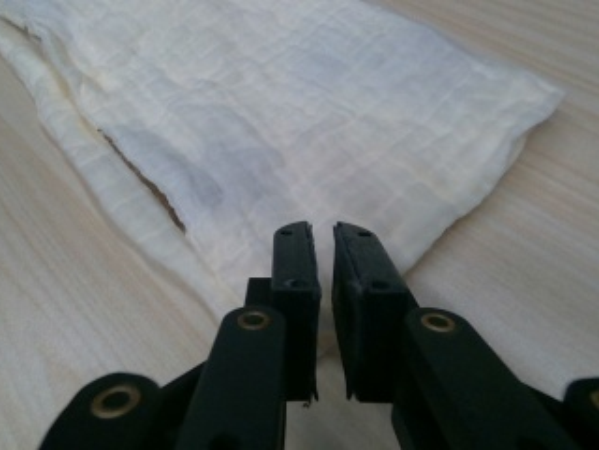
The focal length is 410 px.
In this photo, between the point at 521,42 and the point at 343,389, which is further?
the point at 521,42

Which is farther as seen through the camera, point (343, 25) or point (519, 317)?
point (343, 25)

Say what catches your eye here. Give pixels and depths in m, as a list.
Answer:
- cloth [277, 122]: 0.161 m

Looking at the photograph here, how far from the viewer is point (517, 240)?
13.0 cm

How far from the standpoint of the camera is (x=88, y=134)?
168 mm

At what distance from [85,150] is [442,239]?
142 millimetres

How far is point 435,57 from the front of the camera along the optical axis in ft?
0.556

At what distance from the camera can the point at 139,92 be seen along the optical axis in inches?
6.98

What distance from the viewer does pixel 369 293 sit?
72 millimetres

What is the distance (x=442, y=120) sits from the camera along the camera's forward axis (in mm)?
153

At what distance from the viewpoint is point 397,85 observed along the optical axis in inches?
6.44

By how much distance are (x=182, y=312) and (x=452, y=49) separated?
0.485 feet

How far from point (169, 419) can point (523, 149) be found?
143 mm

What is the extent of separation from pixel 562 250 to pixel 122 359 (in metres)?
0.138

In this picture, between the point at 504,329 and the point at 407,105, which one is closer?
the point at 504,329

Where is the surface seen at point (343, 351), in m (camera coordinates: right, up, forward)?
(0.009, -0.026, 0.084)

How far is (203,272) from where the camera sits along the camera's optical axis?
0.434 ft

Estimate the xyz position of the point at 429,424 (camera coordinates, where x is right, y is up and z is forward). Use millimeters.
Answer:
(20, -31, 63)
